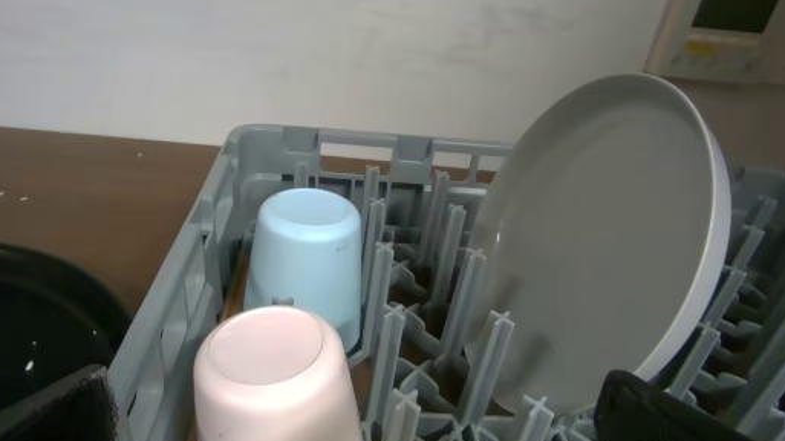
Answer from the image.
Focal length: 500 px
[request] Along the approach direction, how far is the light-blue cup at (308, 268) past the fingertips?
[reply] That'd be 152 millimetres.
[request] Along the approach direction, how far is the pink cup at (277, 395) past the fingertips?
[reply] That'd be 57 millimetres.
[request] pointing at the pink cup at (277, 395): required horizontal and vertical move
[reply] 25 millimetres left and 57 millimetres down, roughly.
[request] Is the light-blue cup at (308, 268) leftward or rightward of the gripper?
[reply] Left, that's it.
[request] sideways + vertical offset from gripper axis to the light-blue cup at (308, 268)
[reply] The gripper should go 22 millimetres left and 64 millimetres down.
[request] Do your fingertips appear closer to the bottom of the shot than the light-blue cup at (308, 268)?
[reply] Yes.
